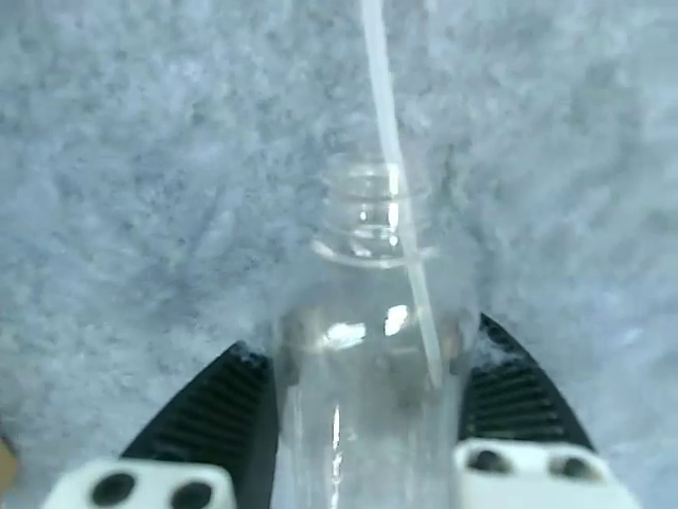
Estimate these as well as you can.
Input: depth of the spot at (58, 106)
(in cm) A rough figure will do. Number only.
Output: 10
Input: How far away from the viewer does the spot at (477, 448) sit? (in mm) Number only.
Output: 78
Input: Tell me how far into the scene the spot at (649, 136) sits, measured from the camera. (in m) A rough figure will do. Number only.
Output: 0.09
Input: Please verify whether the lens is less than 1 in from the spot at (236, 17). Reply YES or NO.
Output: NO
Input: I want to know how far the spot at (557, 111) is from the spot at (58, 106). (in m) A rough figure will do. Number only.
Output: 0.10
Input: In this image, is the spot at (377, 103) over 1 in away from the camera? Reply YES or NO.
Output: YES
